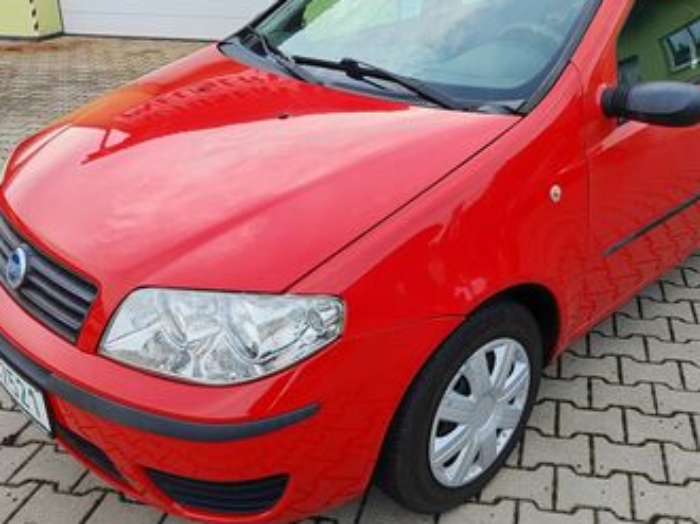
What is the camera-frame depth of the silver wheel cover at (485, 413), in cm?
173.2
